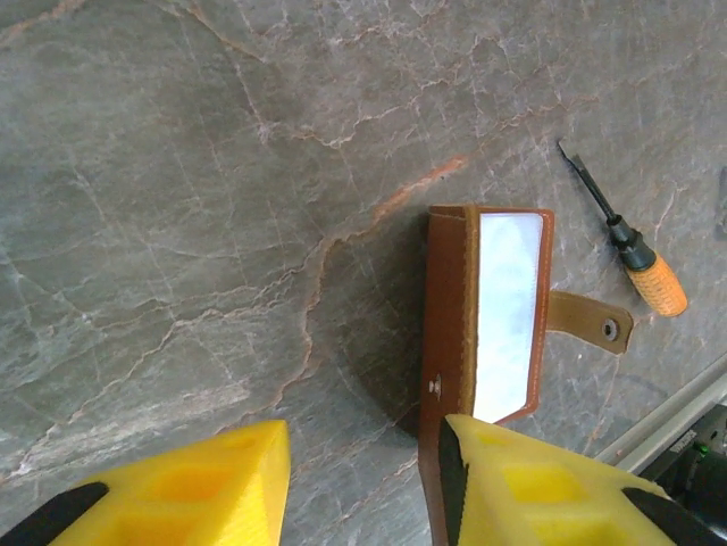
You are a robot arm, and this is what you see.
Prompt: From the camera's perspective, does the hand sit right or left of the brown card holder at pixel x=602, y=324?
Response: left

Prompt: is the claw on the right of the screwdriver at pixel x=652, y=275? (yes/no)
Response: no

